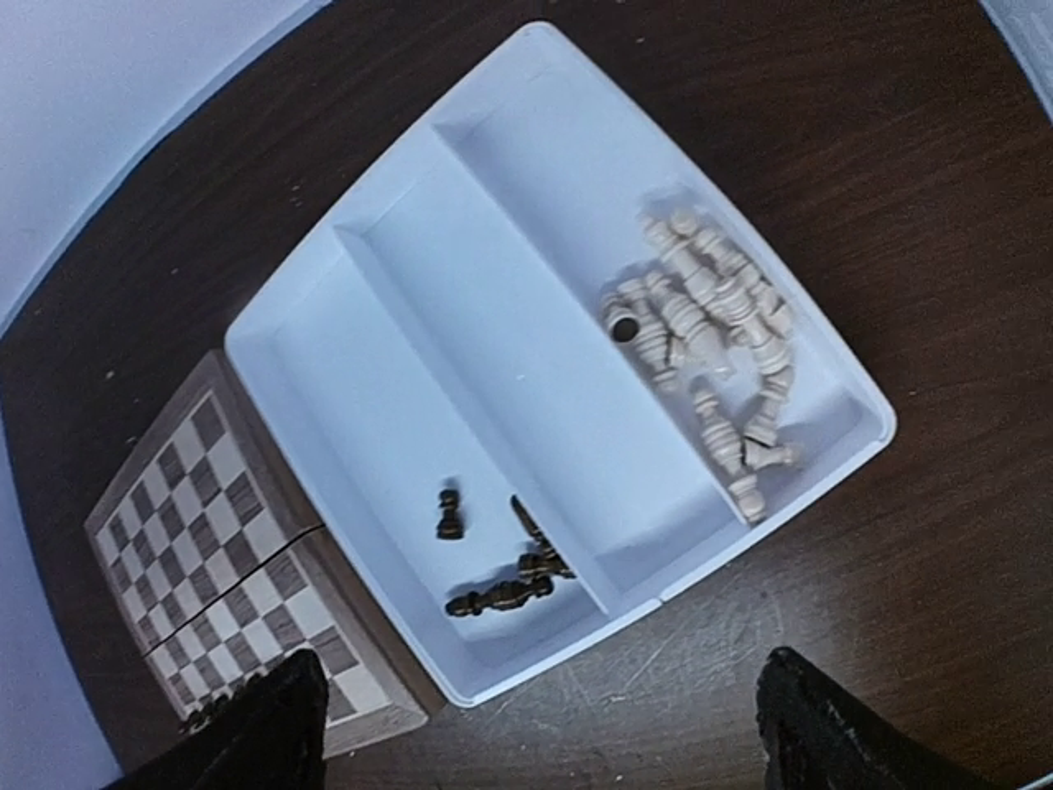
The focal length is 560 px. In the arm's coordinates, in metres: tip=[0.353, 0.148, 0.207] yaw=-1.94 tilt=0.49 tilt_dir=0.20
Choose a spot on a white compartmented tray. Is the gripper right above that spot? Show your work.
White compartmented tray: at (425, 346)
Spot straight below the gripper: (647, 495)
Offset right in the image ≈ -0.120 m
Offset up in the image ≈ 0.079 m
Image right, in the arm's axes = (cos(yaw), sin(yaw)) = (cos(-1.94), sin(-1.94)) = (-0.361, -0.933)
Image up, in the arm's axes = (-sin(yaw), cos(yaw)) = (0.933, -0.361)
Move = offset right × image right + offset up × image up = -0.120 × (-0.361, -0.933) + 0.079 × (0.933, -0.361) = (0.117, 0.083) m
Target = tip + move = (0.353, 0.148) + (0.117, 0.083) = (0.470, 0.231) m
Distance to move = √(0.117² + 0.083²) = 0.143 m
Lined up (within 0.02 m)? 0.143 ≥ 0.02, so no
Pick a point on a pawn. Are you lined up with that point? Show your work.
Pawn: at (451, 525)
Spot straight below the gripper: (647, 495)
Offset right in the image ≈ -0.107 m
Offset up in the image ≈ -0.021 m
Image right, in the arm's axes = (cos(yaw), sin(yaw)) = (cos(-1.94), sin(-1.94)) = (-0.361, -0.933)
Image up, in the arm's axes = (-sin(yaw), cos(yaw)) = (0.933, -0.361)
Move = offset right × image right + offset up × image up = -0.107 × (-0.361, -0.933) + (-0.021) × (0.933, -0.361) = (0.019, 0.107) m
Target = tip + move = (0.353, 0.148) + (0.019, 0.107) = (0.372, 0.255) m
Distance to move = √(0.019² + 0.107²) = 0.109 m
Lined up (within 0.02 m)? 0.109 ≥ 0.02, so no
